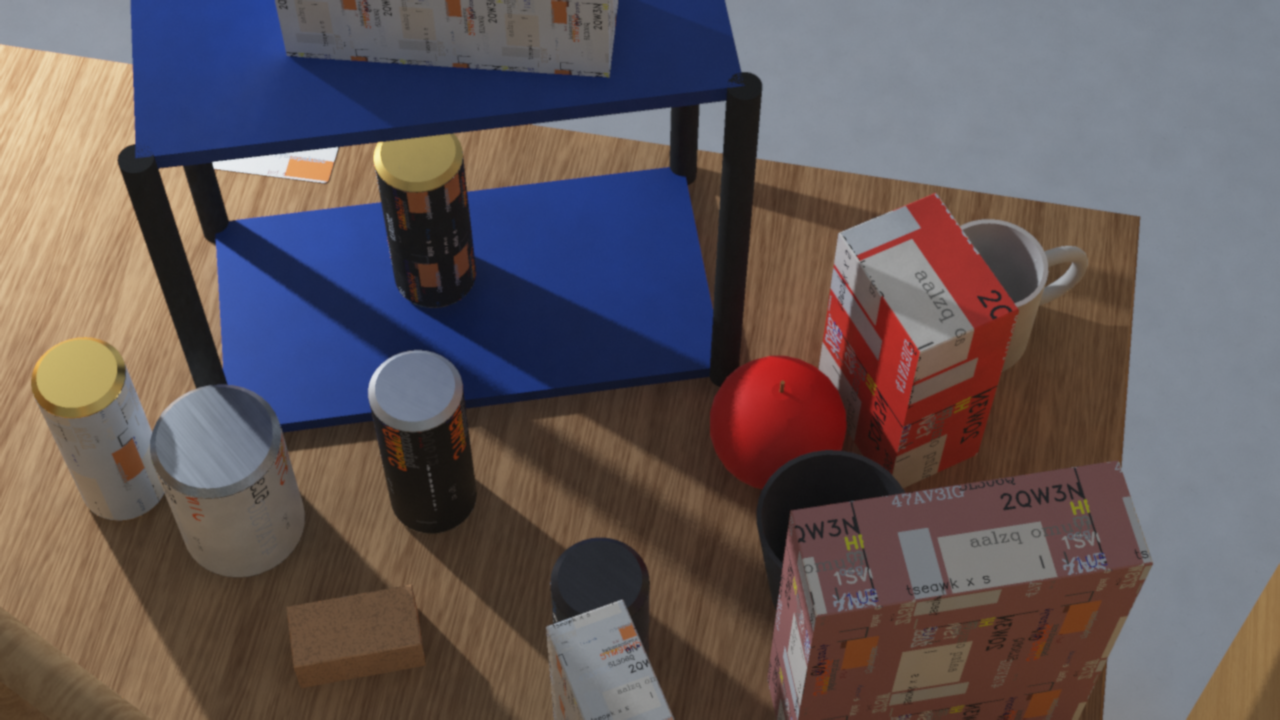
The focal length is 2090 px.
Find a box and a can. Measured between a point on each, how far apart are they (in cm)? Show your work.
Box: at (355, 636), depth ≈ 120.2 cm
Can: at (98, 426), depth ≈ 117.8 cm
Gap across the image ≈ 18.7 cm
Depth gap = 120.2 - 117.8 = 2.4 cm
Straight-line distance = sqrt(gap across the image^2 + depth gap^2) = sqrt(18.7^2 + 2.4^2) = 18.9 cm
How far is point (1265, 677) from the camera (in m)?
1.77
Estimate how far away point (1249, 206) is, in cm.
246.4
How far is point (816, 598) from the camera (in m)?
1.02
